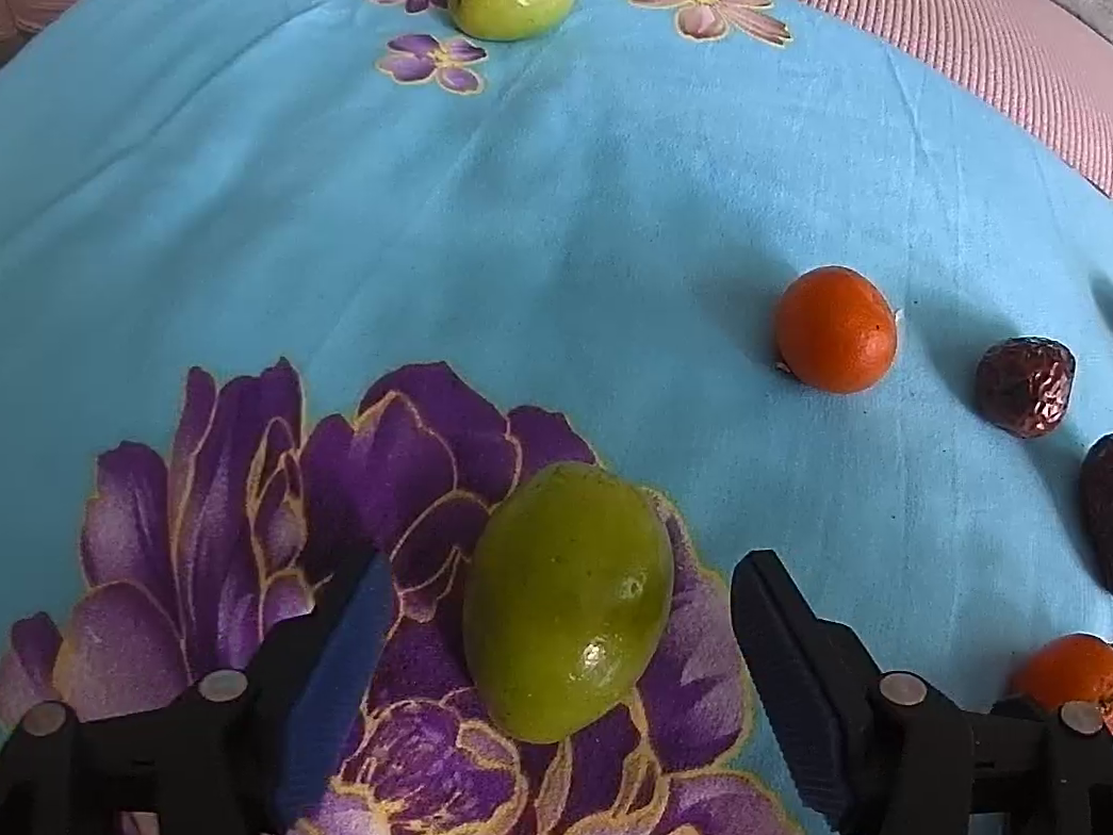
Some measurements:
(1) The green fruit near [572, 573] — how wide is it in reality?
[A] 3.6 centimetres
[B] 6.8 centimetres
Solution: A
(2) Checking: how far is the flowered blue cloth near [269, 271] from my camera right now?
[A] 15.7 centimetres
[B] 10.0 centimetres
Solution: A
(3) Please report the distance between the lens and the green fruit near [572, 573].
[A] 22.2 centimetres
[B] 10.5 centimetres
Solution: B
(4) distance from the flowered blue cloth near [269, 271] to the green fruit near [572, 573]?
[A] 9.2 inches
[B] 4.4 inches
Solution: B
